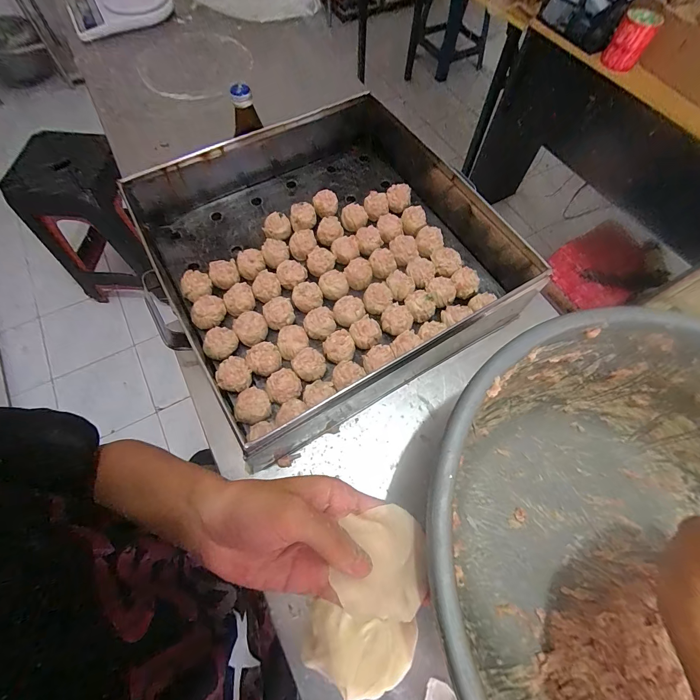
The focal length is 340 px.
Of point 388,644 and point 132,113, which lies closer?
point 388,644

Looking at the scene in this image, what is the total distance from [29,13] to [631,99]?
2.27 metres

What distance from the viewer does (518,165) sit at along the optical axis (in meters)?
1.34

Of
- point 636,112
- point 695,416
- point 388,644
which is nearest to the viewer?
point 388,644

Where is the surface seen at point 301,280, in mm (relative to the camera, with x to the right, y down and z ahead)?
(-66, -94, 457)

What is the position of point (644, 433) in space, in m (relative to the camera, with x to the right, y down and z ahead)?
(0.335, 0.095, 0.382)

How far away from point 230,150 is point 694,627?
2.065ft

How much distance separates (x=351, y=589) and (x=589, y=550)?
0.950 ft

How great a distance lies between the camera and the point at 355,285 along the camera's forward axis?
0.46m

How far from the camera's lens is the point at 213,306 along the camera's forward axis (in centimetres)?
42.6

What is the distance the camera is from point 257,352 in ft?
1.32

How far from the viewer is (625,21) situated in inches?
29.66

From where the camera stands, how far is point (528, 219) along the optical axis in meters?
1.55

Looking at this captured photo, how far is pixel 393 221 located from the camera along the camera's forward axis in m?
0.49

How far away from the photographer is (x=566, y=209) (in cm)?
145.4

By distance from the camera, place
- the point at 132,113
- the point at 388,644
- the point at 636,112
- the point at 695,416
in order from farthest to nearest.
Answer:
the point at 636,112 > the point at 132,113 > the point at 695,416 > the point at 388,644

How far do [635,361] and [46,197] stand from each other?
1.37m

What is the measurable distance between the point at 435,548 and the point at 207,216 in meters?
0.52

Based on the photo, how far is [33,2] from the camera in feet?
4.40

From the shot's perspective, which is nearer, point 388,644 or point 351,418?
point 388,644

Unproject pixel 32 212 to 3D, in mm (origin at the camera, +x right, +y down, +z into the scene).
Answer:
(-919, -399, 974)

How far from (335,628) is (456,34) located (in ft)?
8.32
